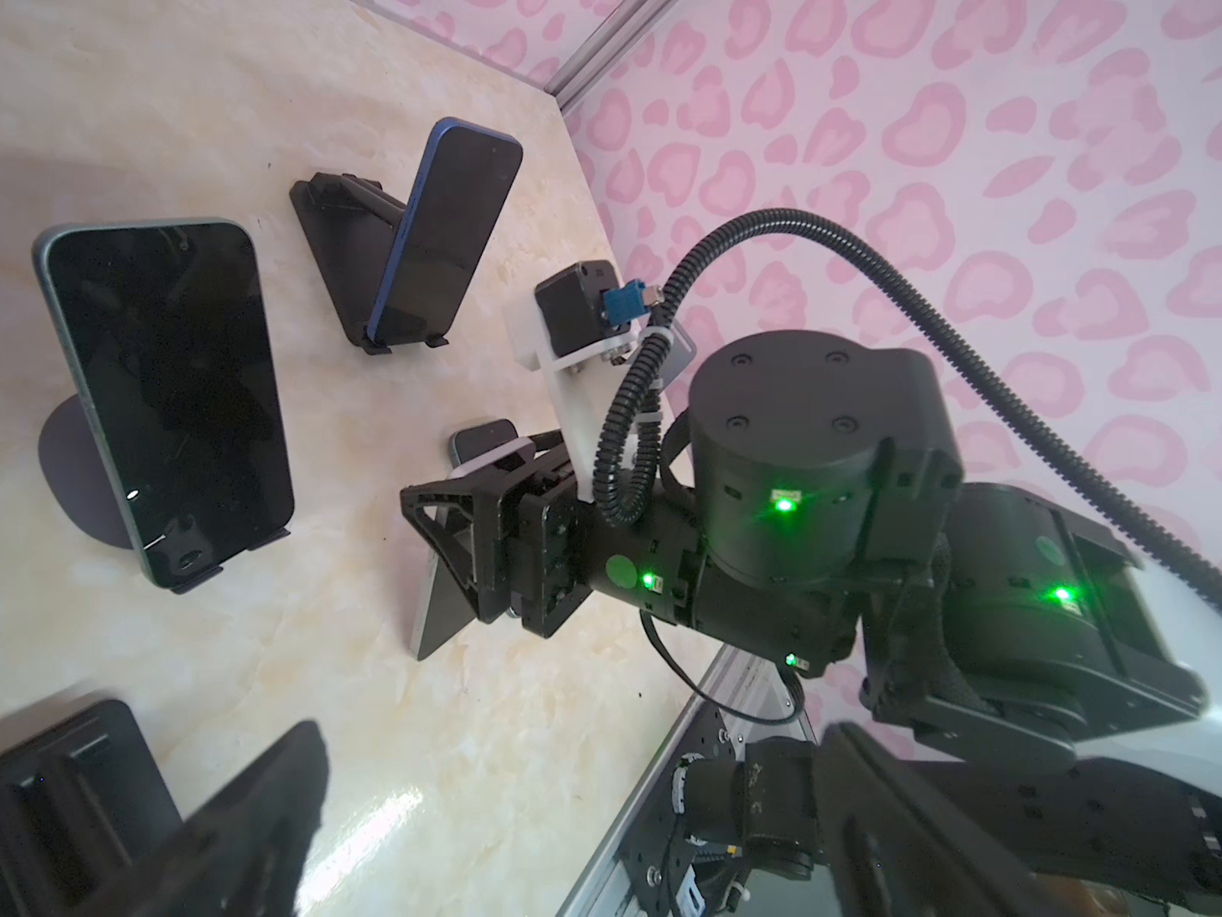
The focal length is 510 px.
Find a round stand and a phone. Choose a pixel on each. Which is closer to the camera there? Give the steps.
Round stand: pixel (73, 469), depth ≈ 23.9 cm
Phone: pixel (155, 300), depth ≈ 19.3 cm
Comparison: 19.3 < 23.9
Closer to the camera: phone
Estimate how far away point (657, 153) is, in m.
0.69
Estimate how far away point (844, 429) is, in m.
0.14
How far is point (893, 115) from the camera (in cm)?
54.5
